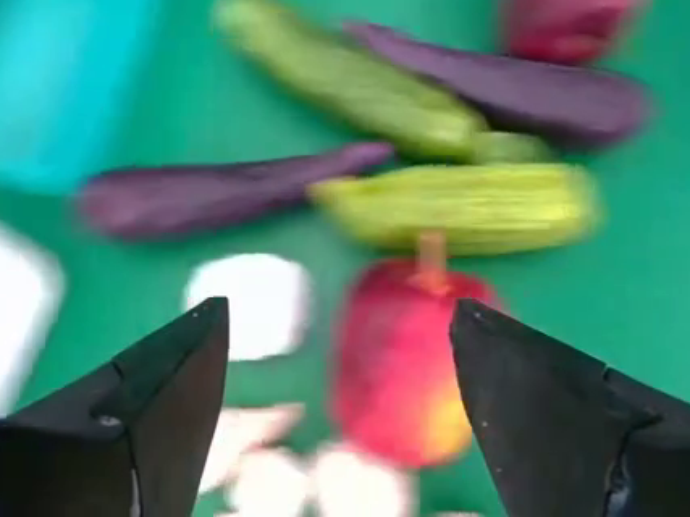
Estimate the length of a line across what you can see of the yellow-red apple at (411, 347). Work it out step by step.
Actual span ≈ 10.4 cm
Edge pixels: (389, 464), (433, 232)
Span in pixels = sqrt((433 - 389)^2 + (464 - 232)^2) = 236 px
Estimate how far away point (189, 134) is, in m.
0.318
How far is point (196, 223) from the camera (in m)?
0.268
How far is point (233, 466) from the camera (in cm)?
23.9
